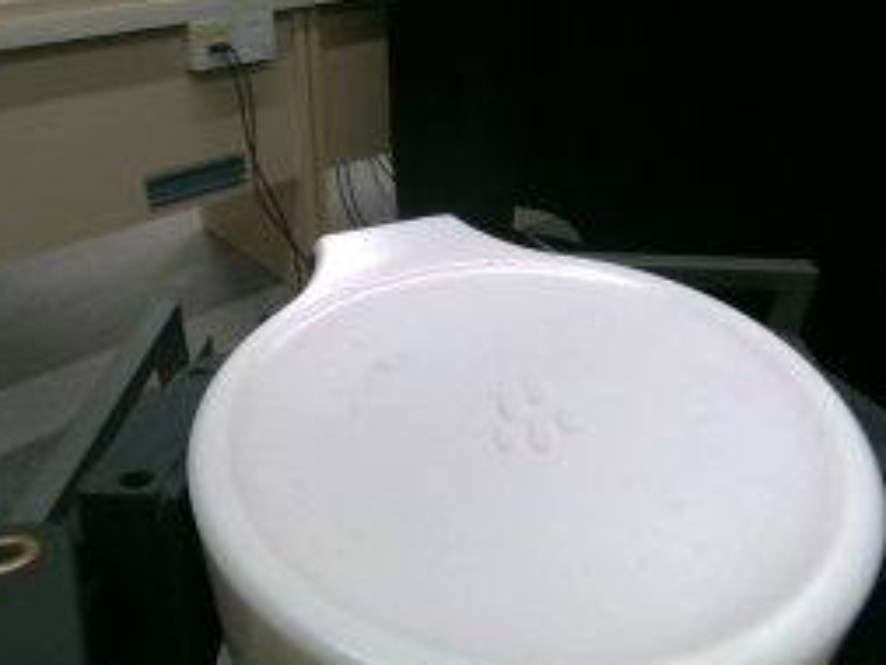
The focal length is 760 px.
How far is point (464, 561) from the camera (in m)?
0.064
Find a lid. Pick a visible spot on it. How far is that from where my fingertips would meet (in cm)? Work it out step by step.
Where the fingertips would meet: at (478, 405), depth: about 11.4 cm
Lid: at (537, 460), depth: about 7.3 cm
Forward = object depth - fingertip depth = 7.3 - 11.4 = -4.1 cm
Right of the fingertips: about 0.2 cm
Down from the fingertips: about 0.3 cm
Straight-line distance = sqrt(forward^2 + right^2 + down^2) = sqrt((-4.1)^2 + 0.2^2 + 0.3^2) = 4.1 cm
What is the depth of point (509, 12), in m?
1.170
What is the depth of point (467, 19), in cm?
116.4
